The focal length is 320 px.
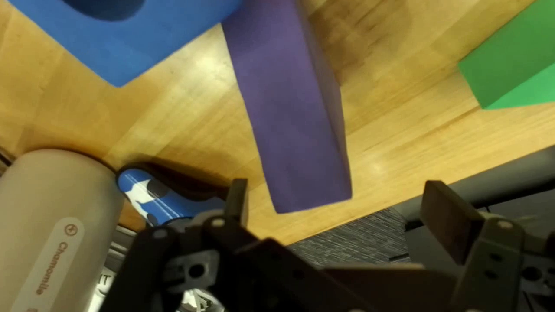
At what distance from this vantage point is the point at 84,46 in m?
0.13

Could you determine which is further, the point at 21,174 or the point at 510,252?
the point at 21,174

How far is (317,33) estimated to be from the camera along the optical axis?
0.526 ft

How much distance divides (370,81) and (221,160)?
0.12 m

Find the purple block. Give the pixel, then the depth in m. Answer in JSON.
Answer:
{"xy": [295, 130], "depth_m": 0.133}

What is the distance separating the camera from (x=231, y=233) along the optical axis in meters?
0.11

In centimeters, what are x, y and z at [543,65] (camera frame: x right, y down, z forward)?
(10.2, -3.5, 12.3)

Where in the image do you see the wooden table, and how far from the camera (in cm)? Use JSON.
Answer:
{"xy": [390, 147], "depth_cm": 21.4}

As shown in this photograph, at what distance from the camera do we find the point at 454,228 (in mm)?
133

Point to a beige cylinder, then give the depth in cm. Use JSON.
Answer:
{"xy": [43, 208], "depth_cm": 20.3}

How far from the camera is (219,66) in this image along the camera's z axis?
7.07 inches

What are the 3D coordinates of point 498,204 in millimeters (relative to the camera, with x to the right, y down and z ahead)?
(1116, 243, 1609)

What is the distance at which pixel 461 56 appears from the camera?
0.530ft

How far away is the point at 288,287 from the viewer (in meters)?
0.08

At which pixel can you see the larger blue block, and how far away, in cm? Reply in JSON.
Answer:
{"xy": [121, 43], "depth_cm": 13.0}

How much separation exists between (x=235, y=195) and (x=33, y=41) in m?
0.15

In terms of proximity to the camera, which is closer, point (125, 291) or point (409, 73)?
point (125, 291)

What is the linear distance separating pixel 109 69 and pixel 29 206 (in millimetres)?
126

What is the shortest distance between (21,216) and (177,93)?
0.402 feet

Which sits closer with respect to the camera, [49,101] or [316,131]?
[316,131]

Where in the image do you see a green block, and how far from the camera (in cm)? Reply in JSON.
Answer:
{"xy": [515, 61], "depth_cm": 13.4}

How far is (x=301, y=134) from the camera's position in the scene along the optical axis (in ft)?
0.43
